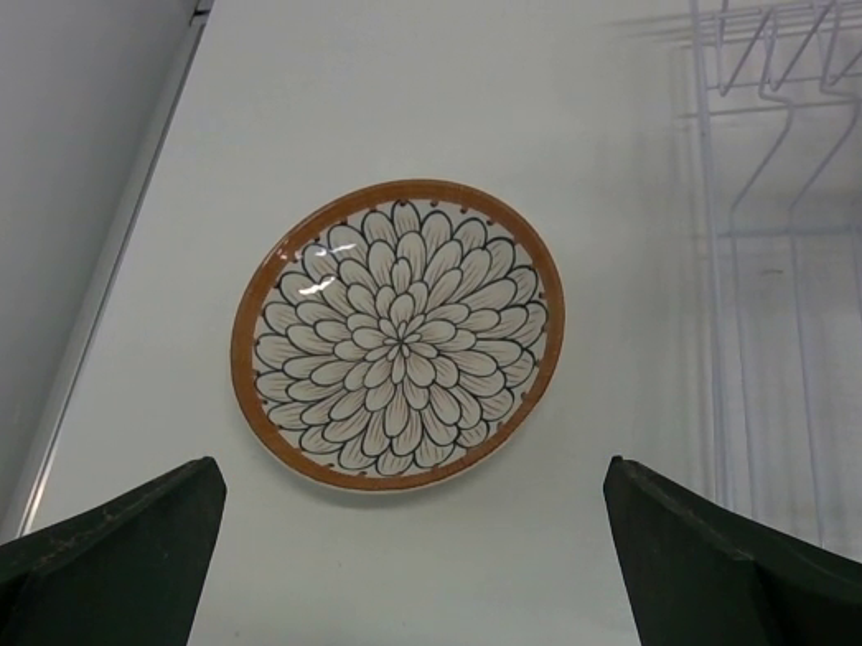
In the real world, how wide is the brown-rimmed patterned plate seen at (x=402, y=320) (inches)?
Best guess: 8 inches.
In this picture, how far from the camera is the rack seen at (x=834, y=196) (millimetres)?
I'd say 384 millimetres.
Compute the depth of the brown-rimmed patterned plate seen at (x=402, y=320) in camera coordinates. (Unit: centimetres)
41 centimetres.
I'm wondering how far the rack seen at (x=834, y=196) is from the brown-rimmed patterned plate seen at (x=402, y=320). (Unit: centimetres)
Looks like 27 centimetres.
